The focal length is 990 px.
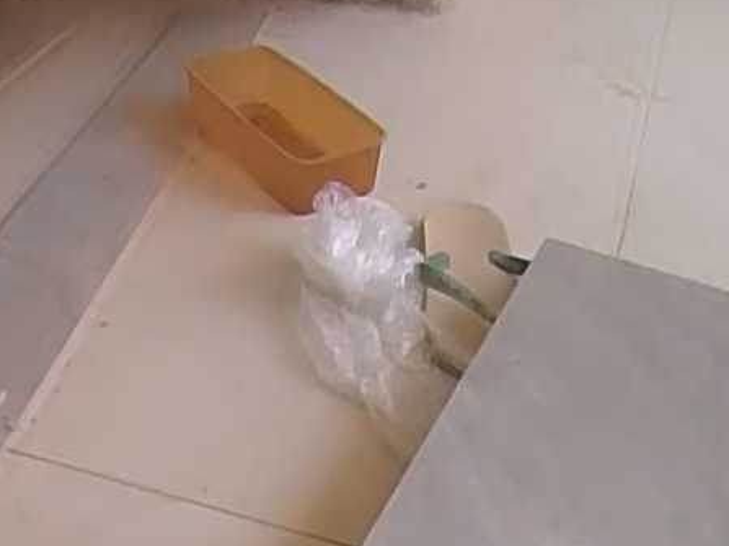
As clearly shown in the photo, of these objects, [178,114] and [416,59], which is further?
[416,59]

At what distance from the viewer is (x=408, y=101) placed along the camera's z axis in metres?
1.424

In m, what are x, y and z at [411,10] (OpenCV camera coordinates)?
(0.069, -0.385, 1.458)

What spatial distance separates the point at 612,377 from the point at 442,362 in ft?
0.520

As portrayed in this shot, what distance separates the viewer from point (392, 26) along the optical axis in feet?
4.709

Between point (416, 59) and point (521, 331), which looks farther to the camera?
point (416, 59)

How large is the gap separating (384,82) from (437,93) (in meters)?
0.079

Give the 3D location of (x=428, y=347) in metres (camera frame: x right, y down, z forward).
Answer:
(0.053, 0.062, 0.817)

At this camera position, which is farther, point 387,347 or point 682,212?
point 682,212

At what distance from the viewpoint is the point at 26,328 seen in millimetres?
829

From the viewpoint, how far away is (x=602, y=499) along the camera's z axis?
0.597 meters

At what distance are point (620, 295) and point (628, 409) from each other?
122 millimetres

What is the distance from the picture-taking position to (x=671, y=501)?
1.965ft

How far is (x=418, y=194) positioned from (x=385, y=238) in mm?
194

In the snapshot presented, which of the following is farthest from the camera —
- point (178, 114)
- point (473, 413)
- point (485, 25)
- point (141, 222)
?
point (485, 25)

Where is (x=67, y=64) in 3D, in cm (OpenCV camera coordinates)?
(-37.1, -26.1, 123.9)

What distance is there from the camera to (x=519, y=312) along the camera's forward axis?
2.417ft

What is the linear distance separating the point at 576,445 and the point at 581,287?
17.4 centimetres

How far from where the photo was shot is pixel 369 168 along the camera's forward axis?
3.259 feet

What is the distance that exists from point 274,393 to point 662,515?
320 mm

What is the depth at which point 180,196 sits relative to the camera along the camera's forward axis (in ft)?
3.336

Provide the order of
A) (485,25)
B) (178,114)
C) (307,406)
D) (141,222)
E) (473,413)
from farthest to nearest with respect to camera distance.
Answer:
(485,25) → (178,114) → (141,222) → (307,406) → (473,413)

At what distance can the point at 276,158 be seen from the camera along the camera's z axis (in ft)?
3.343
